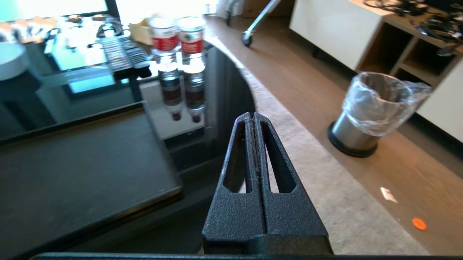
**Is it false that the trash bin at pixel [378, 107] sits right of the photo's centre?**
no

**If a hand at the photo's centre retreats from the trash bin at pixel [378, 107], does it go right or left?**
left

